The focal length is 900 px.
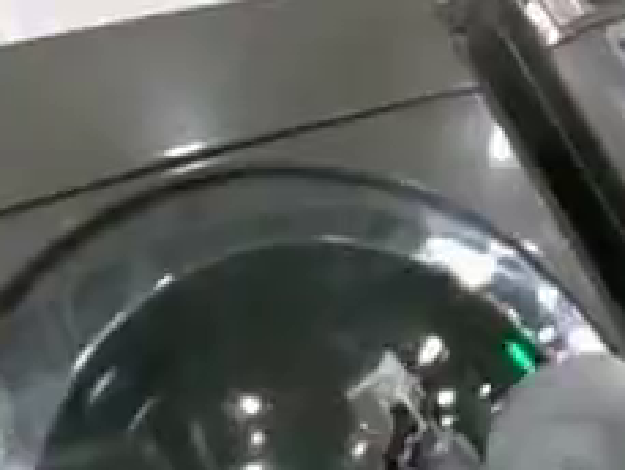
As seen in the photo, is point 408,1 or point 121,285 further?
point 408,1

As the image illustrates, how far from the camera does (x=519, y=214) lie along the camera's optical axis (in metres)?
0.763

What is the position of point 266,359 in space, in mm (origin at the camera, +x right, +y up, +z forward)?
(-32, -89, 647)

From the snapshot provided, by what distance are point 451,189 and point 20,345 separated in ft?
1.193

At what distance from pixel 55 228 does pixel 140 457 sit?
17.0 cm

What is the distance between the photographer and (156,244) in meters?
0.628

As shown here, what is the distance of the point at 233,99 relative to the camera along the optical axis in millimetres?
729

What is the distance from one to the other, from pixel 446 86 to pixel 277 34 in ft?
0.506

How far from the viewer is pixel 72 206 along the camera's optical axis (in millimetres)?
650

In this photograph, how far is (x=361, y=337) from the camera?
2.213ft

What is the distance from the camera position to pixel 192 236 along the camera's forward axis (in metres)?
0.638

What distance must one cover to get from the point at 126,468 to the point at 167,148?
24.0cm

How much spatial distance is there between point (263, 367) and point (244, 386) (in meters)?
0.020

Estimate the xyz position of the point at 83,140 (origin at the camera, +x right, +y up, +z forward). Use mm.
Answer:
(-167, 68, 679)

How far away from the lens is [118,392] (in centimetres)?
59.1

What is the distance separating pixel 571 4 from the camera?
2.832ft

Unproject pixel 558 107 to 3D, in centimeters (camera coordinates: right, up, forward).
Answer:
(22.8, 11.7, 82.8)

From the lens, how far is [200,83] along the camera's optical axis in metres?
0.729

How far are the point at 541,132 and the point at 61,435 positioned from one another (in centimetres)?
52.1
